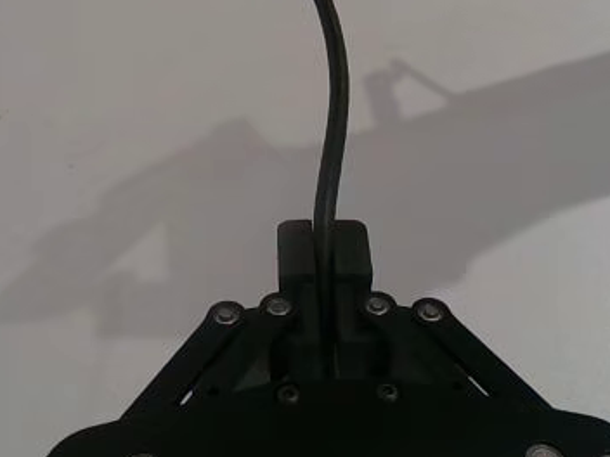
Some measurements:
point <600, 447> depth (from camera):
10.6 centimeters.
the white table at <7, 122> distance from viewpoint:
35.2 centimeters.
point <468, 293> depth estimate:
24.7 centimeters.
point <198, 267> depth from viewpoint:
28.0 centimeters.
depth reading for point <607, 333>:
22.9 centimeters.
